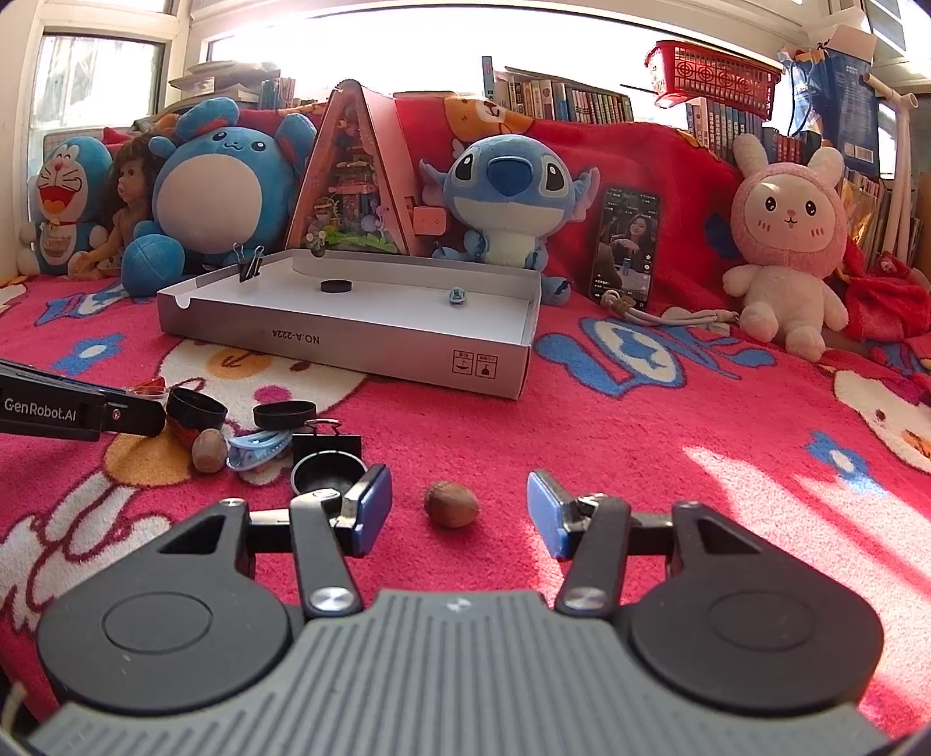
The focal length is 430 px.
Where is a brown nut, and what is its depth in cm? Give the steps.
Pixel: (451, 505)
Edge pixels: (424, 504), (479, 504)
Span in the image = 479 - 424 = 55 px
True span ~ 2.2 cm
Depth = focal length * true span / span in the image = 430 * 2.2 / 55 = 17.2 cm
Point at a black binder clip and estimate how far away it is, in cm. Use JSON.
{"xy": [247, 263], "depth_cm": 40.1}
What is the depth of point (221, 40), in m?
0.682
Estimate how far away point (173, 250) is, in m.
0.394
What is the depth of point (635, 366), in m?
0.320
